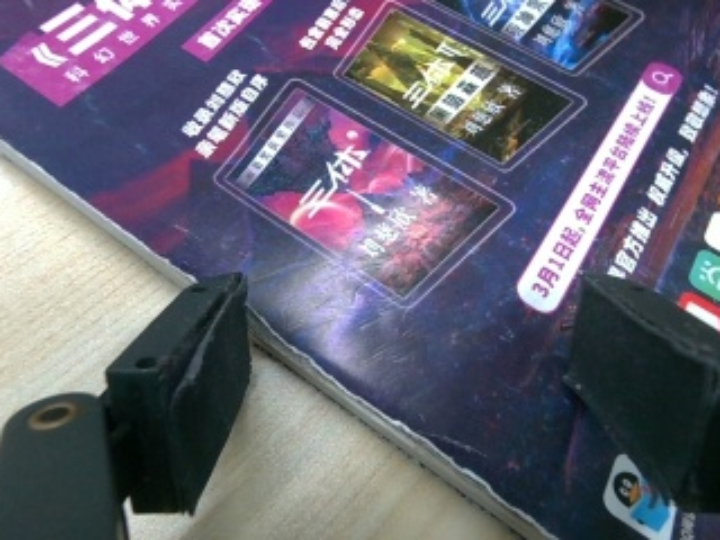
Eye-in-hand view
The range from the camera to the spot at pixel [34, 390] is 10 centimeters.
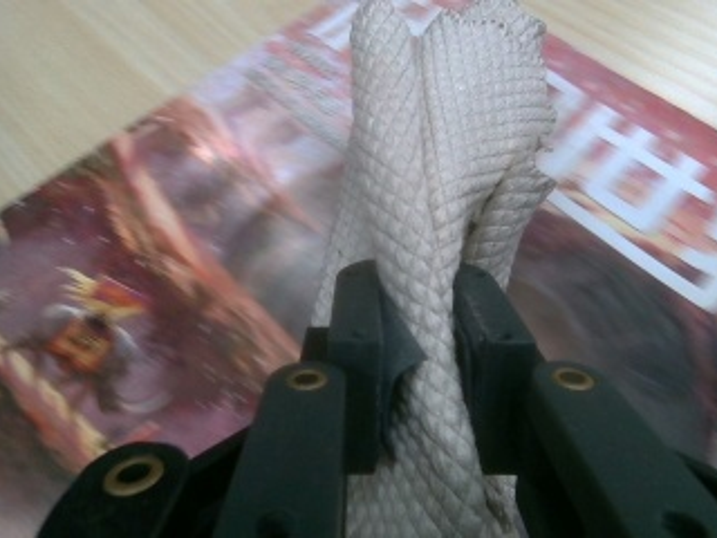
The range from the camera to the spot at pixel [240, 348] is 11 centimeters.
